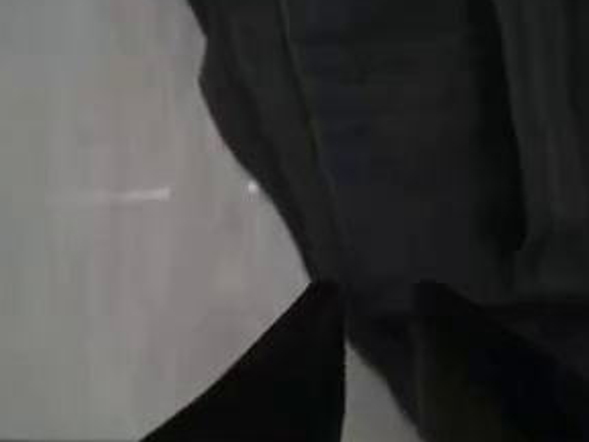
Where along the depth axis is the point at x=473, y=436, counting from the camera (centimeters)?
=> 7.9 cm
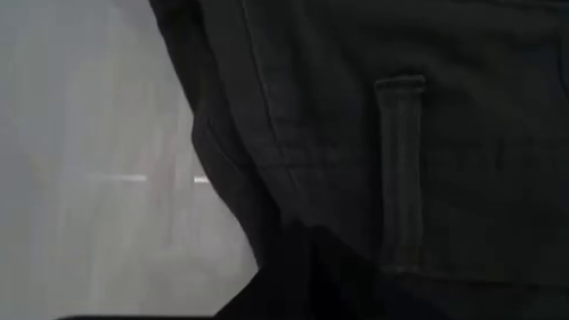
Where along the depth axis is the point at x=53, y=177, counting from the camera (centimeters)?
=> 14.2 cm
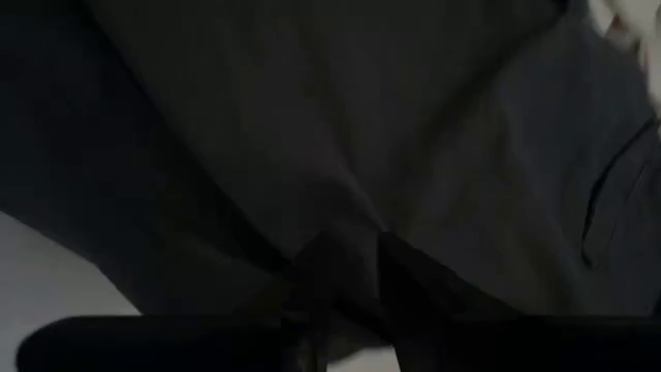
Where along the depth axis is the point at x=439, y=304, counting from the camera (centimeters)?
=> 6.2 cm
